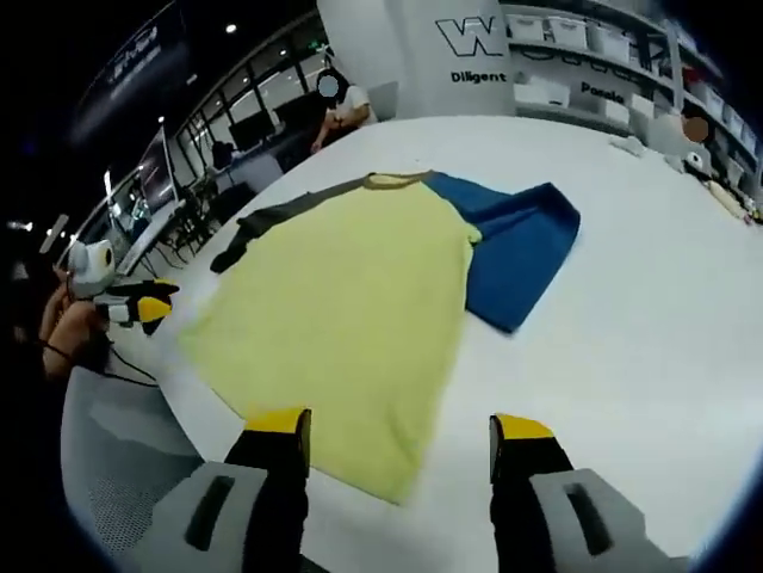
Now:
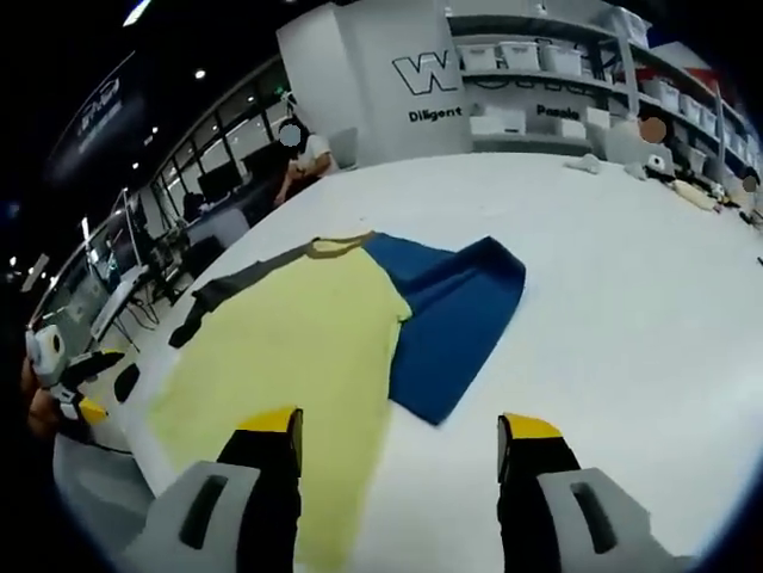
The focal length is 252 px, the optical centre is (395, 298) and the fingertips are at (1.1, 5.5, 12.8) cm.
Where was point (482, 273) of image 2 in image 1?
[542, 213]
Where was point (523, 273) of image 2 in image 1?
[578, 219]
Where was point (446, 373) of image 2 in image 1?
[516, 290]
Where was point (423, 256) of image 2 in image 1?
[484, 194]
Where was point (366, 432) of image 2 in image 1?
[440, 337]
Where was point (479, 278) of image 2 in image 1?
[540, 217]
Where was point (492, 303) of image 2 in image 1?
[552, 239]
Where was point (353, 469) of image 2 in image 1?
[426, 373]
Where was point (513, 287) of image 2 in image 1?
[569, 229]
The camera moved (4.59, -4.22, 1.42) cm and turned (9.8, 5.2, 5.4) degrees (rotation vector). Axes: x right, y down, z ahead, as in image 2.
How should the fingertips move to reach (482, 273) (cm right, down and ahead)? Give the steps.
In image 1: (542, 213)
Lens distortion: too large to triangulate
Estimated depth ~ 26.4 cm
Right of the camera ~ 9.5 cm
Down from the camera ~ -2.7 cm
Offset = (right, down, depth) - fingertips = (9.5, -2.7, 26.4) - (1.1, 5.5, 12.8) = (8.4, -8.2, 13.6) cm
Between the fingers? no
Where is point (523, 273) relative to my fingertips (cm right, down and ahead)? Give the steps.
In image 1: (578, 219)
Lens distortion: too large to triangulate
Estimated depth ~ 23.5 cm
Right of the camera ~ 13.2 cm
Down from the camera ~ -2.5 cm
Offset = (right, down, depth) - fingertips = (13.2, -2.5, 23.5) - (1.1, 5.5, 12.8) = (12.1, -8.0, 10.7) cm
Between the fingers? no
